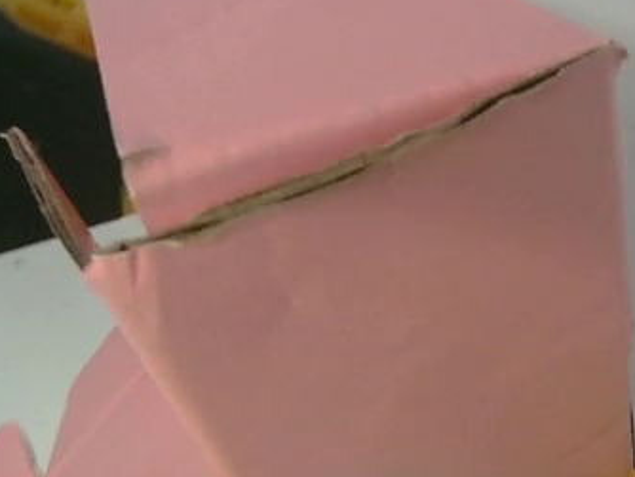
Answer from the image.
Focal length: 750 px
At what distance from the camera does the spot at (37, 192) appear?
The depth is 15.7 centimetres.
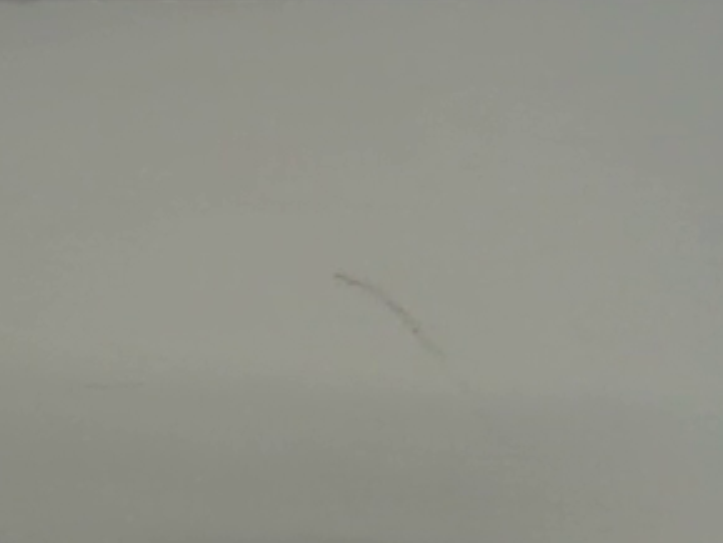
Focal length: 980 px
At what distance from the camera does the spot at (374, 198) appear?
The depth is 31.2 centimetres.
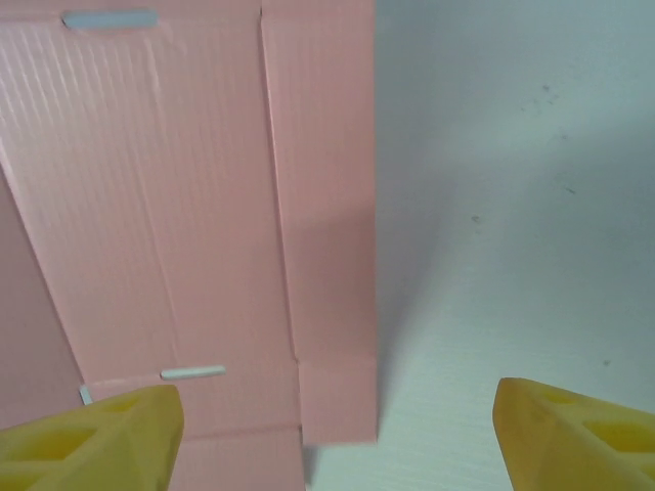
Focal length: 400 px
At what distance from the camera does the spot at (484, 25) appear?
The depth is 23.3 centimetres.
